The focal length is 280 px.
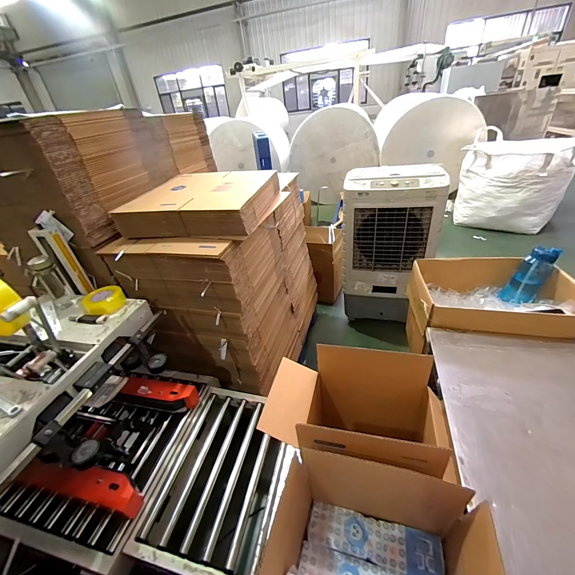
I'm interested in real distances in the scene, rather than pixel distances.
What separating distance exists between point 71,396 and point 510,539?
126.1 cm

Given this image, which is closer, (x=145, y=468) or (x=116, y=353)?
(x=116, y=353)

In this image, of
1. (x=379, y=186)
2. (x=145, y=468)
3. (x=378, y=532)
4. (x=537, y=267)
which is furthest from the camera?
(x=379, y=186)

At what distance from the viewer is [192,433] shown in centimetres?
124.0

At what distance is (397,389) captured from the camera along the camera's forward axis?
90.6 centimetres

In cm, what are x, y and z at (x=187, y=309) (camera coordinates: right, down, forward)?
(-47.6, 10.4, 130.7)

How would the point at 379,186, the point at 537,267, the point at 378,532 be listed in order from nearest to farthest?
1. the point at 378,532
2. the point at 537,267
3. the point at 379,186

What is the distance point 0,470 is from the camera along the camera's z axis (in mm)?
756

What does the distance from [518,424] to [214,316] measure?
3.689 feet

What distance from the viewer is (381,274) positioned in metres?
2.150

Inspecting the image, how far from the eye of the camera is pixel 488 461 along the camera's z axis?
71.2cm

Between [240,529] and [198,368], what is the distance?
79.3cm

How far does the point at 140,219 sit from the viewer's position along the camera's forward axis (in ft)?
3.956

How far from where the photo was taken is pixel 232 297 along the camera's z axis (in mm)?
1169

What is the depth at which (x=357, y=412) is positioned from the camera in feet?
3.365

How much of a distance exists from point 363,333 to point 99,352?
213.1 centimetres

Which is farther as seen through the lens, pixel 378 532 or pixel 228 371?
pixel 228 371

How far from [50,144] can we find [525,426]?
1.821m

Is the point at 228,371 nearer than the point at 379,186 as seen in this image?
Yes

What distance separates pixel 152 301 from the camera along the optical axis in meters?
1.334

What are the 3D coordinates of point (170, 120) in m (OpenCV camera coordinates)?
(-0.693, -0.989, 1.631)

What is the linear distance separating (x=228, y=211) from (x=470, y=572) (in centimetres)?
116.4

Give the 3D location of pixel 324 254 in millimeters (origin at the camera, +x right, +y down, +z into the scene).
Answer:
(346, -308, 2567)
